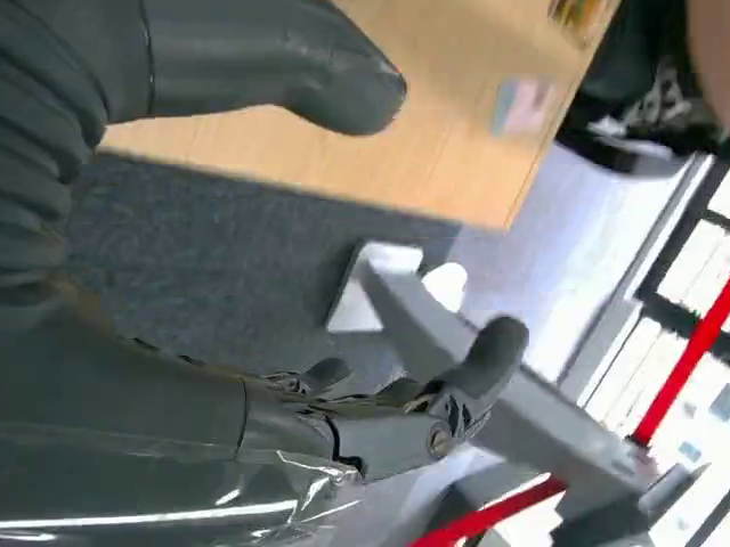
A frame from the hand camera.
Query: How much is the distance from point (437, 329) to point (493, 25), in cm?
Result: 101
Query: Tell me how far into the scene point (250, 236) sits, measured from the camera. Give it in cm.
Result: 123
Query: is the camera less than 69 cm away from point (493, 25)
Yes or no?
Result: Yes.
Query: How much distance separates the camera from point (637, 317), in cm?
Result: 306
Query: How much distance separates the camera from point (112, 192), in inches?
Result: 39
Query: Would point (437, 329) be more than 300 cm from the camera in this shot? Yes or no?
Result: No.
